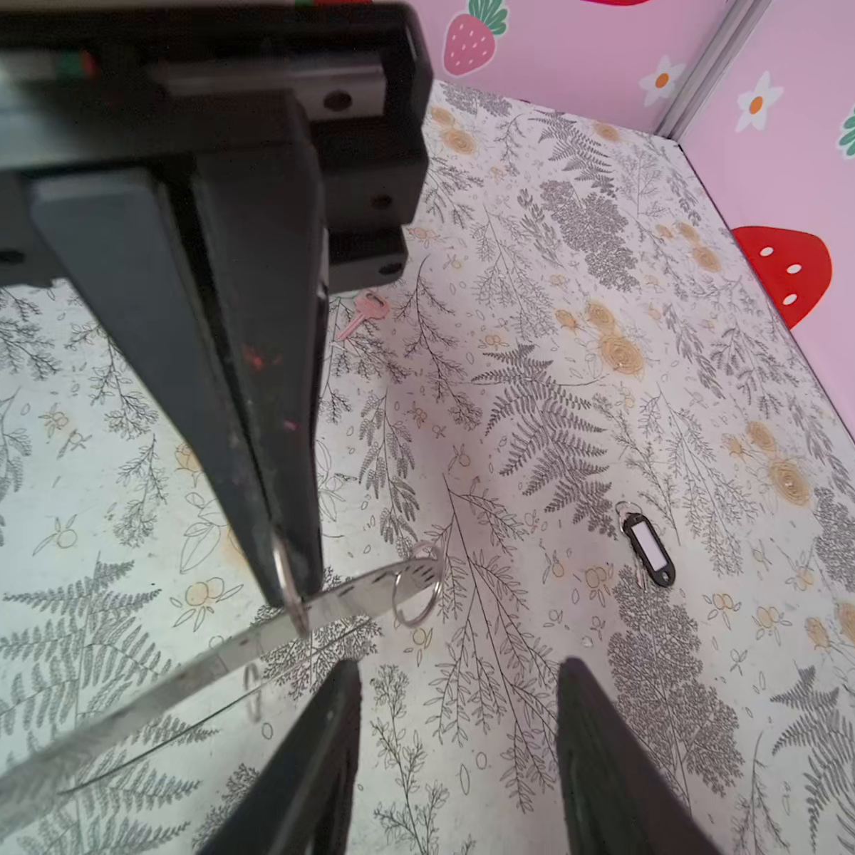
**Question:** Relative to my gripper, is the small pinkish key on the left or the right?
**Answer:** left

**Question:** Approach-axis distance from fingertips to the small pinkish key, please. (in centimetres) Round it.
**Answer:** 30 cm

